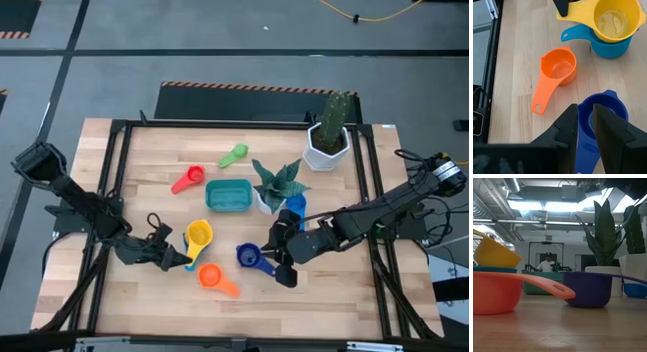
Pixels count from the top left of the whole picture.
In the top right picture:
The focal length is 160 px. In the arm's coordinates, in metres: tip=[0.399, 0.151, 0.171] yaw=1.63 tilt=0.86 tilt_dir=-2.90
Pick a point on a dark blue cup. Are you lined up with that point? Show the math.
Dark blue cup: pixel (621, 109)
Spot straight below the gripper: (598, 143)
Offset right in the picture ≈ 0.039 m
Offset up in the picture ≈ 0.043 m
Picture right, in the arm's axes = (cos(yaw), sin(yaw)) = (cos(1.63), sin(1.63)) = (-0.059, 0.998)
Picture up, in the arm's axes = (-sin(yaw), cos(yaw)) = (-0.998, -0.059)
Move = offset right × picture right + offset up × picture up = 0.039 × (-0.059, 0.998) + 0.043 × (-0.998, -0.059) = (-0.045, 0.036) m
New position = tip + move = (0.399, 0.151) + (-0.045, 0.036) = (0.354, 0.187) m
Distance to move = √((-0.045)² + 0.036²) = 0.058 m
Lined up (within 0.02 m)? 0.058 ≥ 0.02, so no
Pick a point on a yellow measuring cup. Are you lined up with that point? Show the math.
Yellow measuring cup: pixel (616, 19)
Spot straight below the gripper: (598, 143)
Offset right in the picture ≈ 0.049 m
Offset up in the picture ≈ 0.183 m
Picture right, in the arm's axes = (cos(yaw), sin(yaw)) = (cos(1.63), sin(1.63)) = (-0.059, 0.998)
Picture up, in the arm's axes = (-sin(yaw), cos(yaw)) = (-0.998, -0.059)
Move = offset right × picture right + offset up × picture up = 0.049 × (-0.059, 0.998) + 0.183 × (-0.998, -0.059) = (-0.186, 0.038) m
New position = tip + move = (0.399, 0.151) + (-0.186, 0.038) = (0.213, 0.189) m
Distance to move = √((-0.186)² + 0.038²) = 0.190 m
Lined up (within 0.02 m)? 0.190 ≥ 0.02, so no
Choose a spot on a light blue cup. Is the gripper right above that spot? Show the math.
Light blue cup: pixel (609, 46)
Spot straight below the gripper: (598, 143)
Offset right in the picture ≈ 0.034 m
Offset up in the picture ≈ 0.157 m
Picture right, in the arm's axes = (cos(yaw), sin(yaw)) = (cos(1.63), sin(1.63)) = (-0.059, 0.998)
Picture up, in the arm's axes = (-sin(yaw), cos(yaw)) = (-0.998, -0.059)
Move = offset right × picture right + offset up × picture up = 0.034 × (-0.059, 0.998) + 0.157 × (-0.998, -0.059) = (-0.159, 0.025) m
New position = tip + move = (0.399, 0.151) + (-0.159, 0.025) = (0.240, 0.176) m
Distance to move = √((-0.159)² + 0.025²) = 0.161 m
Lined up (within 0.02 m)? 0.161 ≥ 0.02, so no
